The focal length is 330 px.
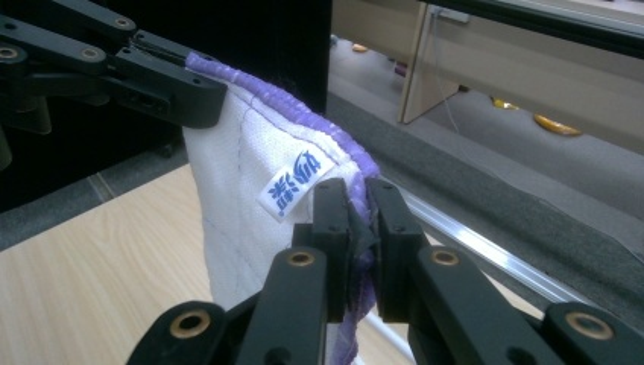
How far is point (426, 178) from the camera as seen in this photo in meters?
1.524

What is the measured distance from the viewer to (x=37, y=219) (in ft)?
4.360

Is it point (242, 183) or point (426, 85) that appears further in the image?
point (426, 85)

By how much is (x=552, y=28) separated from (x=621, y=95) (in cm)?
61.2

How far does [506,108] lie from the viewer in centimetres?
200.3

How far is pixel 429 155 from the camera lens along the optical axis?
1635mm

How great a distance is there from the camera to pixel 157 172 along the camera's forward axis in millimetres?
1535

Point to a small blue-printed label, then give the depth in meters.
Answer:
[293, 183], 0.102 meters

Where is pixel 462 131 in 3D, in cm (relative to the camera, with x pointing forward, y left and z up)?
(180.1, -77.1, 27.8)

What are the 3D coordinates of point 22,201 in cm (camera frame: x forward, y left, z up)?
(131.7, 120.2, -7.7)

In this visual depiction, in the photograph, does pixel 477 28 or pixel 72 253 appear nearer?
pixel 72 253

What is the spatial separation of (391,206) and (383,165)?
60.68 inches

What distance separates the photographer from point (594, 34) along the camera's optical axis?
723 millimetres

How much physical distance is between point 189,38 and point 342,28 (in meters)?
0.947

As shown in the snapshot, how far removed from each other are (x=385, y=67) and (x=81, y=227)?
2201 millimetres

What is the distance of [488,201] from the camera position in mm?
1424

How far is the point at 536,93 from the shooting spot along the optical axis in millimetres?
1320

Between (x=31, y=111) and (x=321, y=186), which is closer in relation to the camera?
(x=321, y=186)
